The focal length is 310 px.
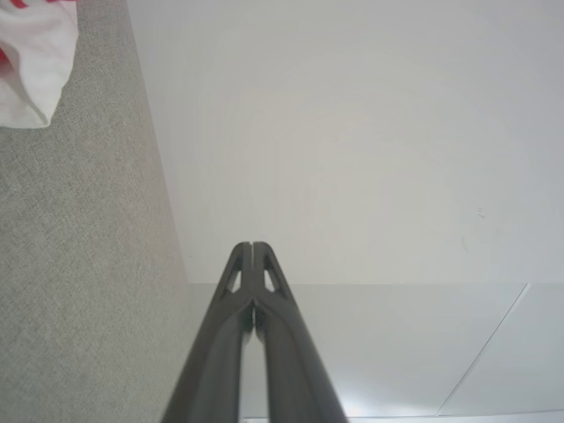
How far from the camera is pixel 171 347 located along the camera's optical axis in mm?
383

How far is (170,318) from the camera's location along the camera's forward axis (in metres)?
0.379

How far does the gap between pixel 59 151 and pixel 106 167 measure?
0.055 metres

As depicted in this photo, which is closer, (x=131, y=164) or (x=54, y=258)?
(x=54, y=258)

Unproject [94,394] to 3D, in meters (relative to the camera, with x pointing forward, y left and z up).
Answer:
(0.223, 0.140, -0.137)

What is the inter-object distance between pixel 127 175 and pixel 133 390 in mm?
201

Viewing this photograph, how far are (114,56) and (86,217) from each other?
5.98 inches

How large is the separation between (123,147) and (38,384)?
0.187m

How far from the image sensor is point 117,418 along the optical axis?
255mm

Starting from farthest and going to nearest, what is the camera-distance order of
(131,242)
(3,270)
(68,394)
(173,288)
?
(173,288) > (131,242) > (68,394) > (3,270)

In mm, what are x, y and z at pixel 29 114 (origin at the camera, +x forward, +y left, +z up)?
(125, 112, 43)

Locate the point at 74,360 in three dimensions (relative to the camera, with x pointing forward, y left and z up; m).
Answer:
(0.200, 0.140, -0.101)

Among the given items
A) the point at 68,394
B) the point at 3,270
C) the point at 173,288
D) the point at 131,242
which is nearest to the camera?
the point at 3,270

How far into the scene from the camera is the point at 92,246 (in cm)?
21.6

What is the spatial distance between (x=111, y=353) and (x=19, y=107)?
7.91 inches

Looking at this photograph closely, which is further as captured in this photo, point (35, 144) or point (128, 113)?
point (128, 113)

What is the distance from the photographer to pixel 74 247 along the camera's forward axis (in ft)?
0.646

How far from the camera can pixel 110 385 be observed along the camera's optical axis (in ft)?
0.795

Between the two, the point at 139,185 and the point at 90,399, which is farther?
the point at 139,185

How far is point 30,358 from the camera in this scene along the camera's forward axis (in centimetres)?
16.3

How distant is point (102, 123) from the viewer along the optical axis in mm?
233

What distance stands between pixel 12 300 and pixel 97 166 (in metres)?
0.110

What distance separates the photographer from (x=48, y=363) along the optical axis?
17.7cm
